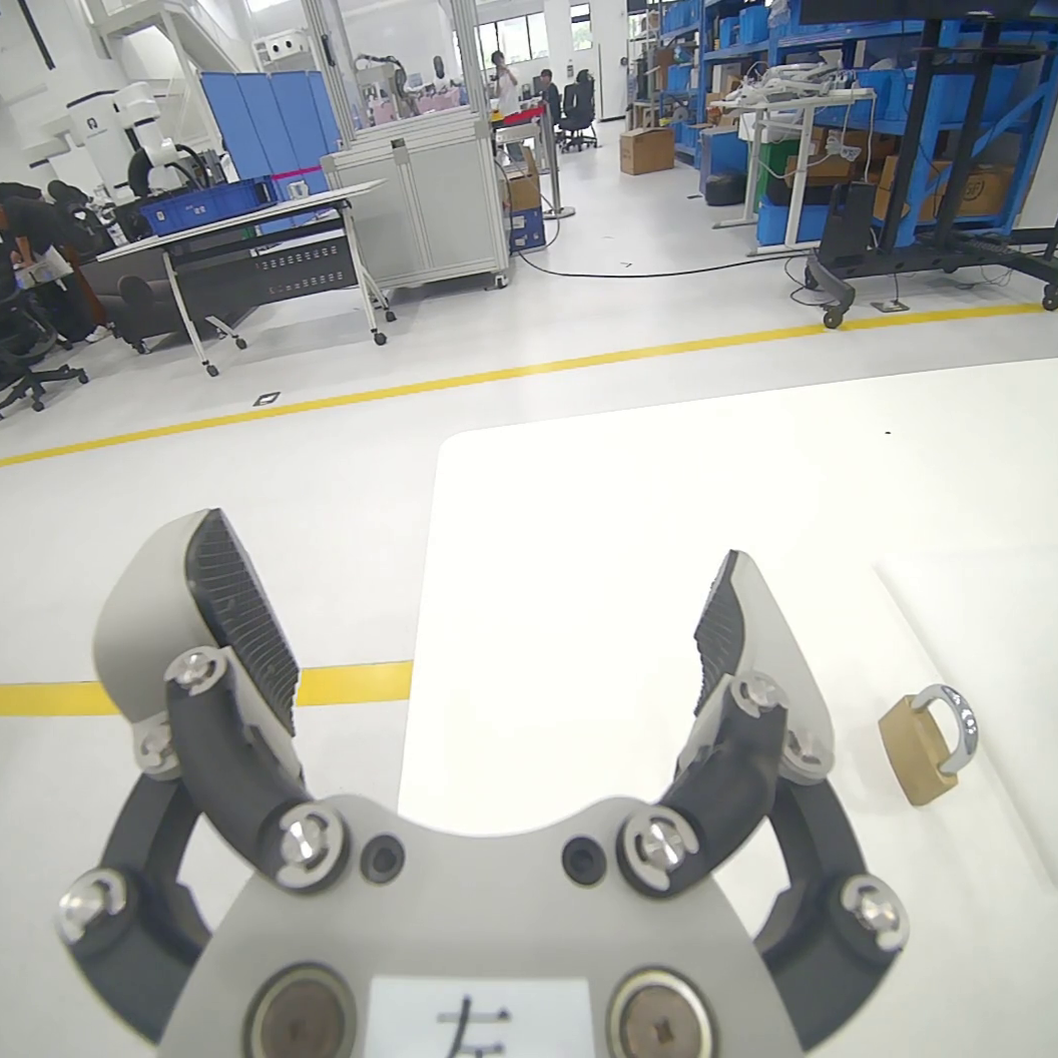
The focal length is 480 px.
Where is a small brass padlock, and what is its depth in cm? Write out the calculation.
Location: (924, 765)
Opposite edges: (911, 695), (954, 785)
Size in the image = √((954 - 911)² + (785 - 695)²) = 100 px
Physical size ≈ 4.4 cm
Distance from the camera = focal length × physical size / size in the image = 480 × 4.4 / 100 = 21.1 cm
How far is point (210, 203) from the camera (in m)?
2.320
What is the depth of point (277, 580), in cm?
147.3
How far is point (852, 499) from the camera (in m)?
0.368
